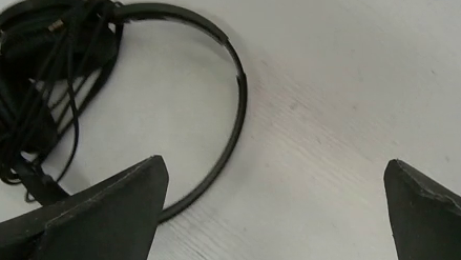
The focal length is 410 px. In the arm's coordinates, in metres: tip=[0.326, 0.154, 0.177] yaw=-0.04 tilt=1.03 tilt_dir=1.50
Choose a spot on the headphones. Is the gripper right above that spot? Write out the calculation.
Headphones: at (22, 96)
Spot straight below the gripper: (270, 176)
Error right in the picture ≈ -0.157 m
Error up in the picture ≈ 0.046 m
Picture right, in the arm's axes = (cos(yaw), sin(yaw)) = (cos(-0.04), sin(-0.04)) = (0.999, -0.040)
Picture up, in the arm's axes = (-sin(yaw), cos(yaw)) = (0.040, 0.999)
Move = error right × picture right + error up × picture up = -0.157 × (0.999, -0.040) + 0.046 × (0.040, 0.999) = (-0.155, 0.052) m
Goal = tip + move = (0.326, 0.154) + (-0.155, 0.052) = (0.171, 0.206) m
Length of the move = √((-0.155)² + 0.052²) = 0.163 m
Lined up (within 0.02 m)? 0.163 ≥ 0.02, so no
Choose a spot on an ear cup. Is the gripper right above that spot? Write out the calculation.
Ear cup: at (29, 35)
Spot straight below the gripper: (270, 176)
Error right in the picture ≈ -0.147 m
Error up in the picture ≈ 0.080 m
Picture right, in the arm's axes = (cos(yaw), sin(yaw)) = (cos(-0.04), sin(-0.04)) = (0.999, -0.040)
Picture up, in the arm's axes = (-sin(yaw), cos(yaw)) = (0.040, 0.999)
Move = error right × picture right + error up × picture up = -0.147 × (0.999, -0.040) + 0.080 × (0.040, 0.999) = (-0.144, 0.086) m
Goal = tip + move = (0.326, 0.154) + (-0.144, 0.086) = (0.182, 0.240) m
Length of the move = √((-0.144)² + 0.086²) = 0.168 m
Lined up (within 0.02 m)? 0.168 ≥ 0.02, so no
